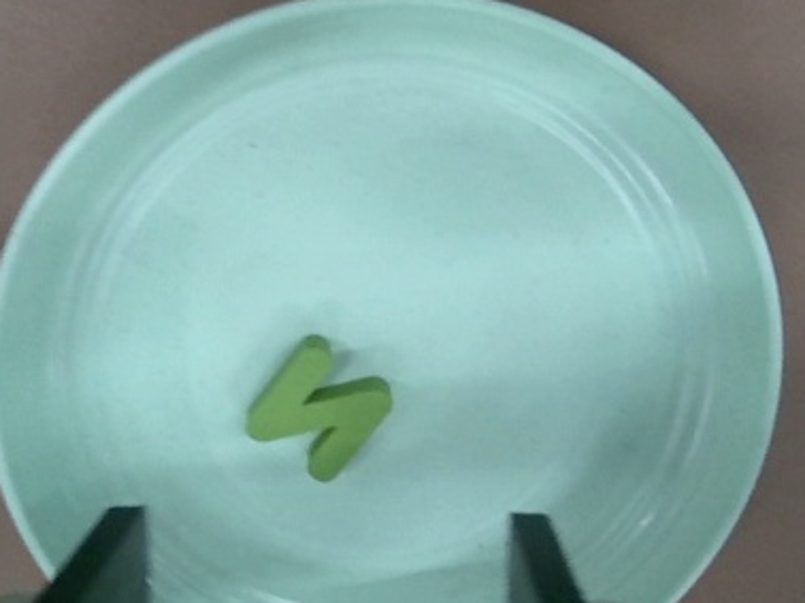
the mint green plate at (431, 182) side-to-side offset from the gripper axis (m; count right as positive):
0.023
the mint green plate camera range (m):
0.212
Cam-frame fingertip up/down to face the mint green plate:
up
